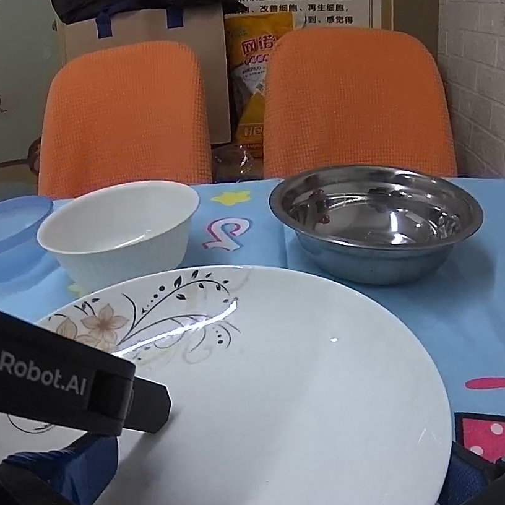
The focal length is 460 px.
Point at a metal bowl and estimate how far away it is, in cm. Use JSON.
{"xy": [367, 224], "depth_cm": 33.2}
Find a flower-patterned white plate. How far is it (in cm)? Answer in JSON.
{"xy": [306, 436], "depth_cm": 15.0}
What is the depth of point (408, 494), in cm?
10.8
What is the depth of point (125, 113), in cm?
77.8
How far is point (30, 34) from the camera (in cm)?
108.6
